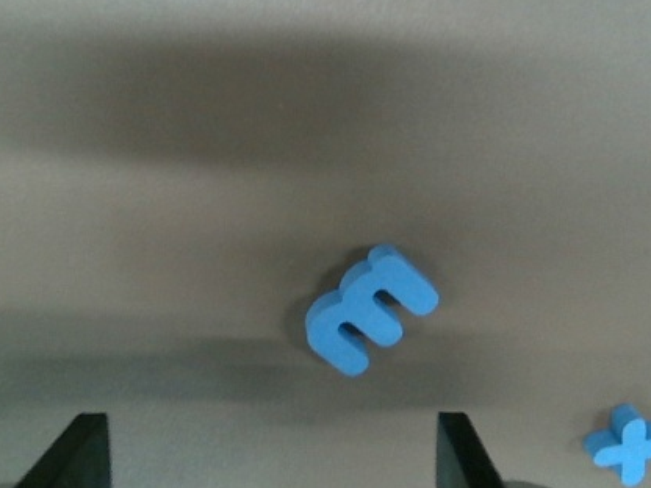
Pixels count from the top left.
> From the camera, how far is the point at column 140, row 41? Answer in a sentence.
The depth is 139 mm.
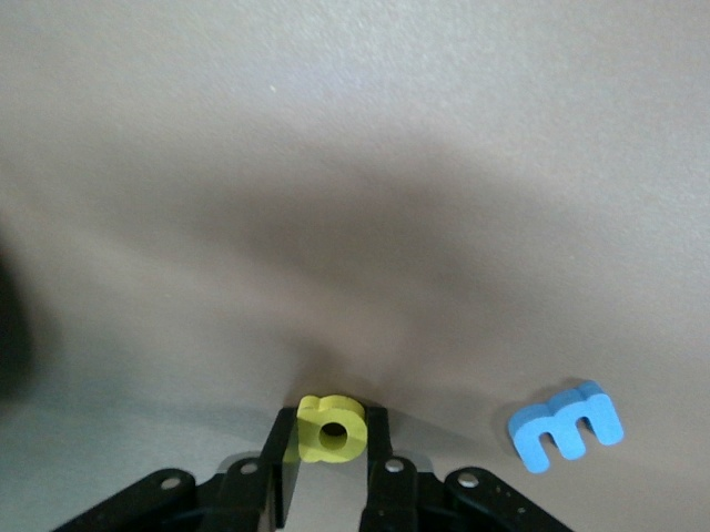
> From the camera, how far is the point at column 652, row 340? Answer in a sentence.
The depth is 145 mm.
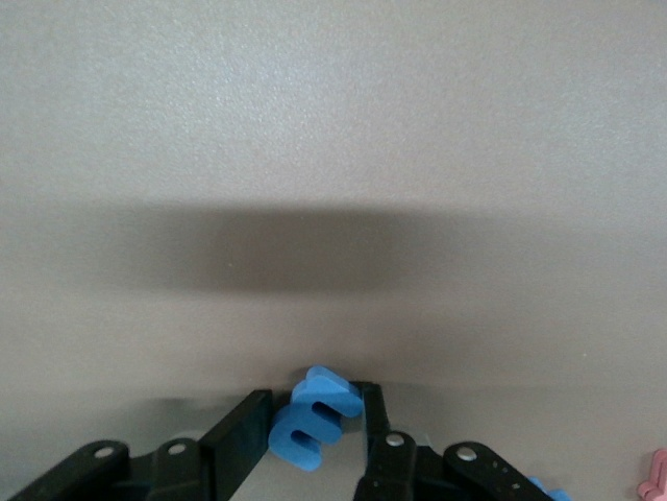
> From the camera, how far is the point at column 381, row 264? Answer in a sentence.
The depth is 144 mm.
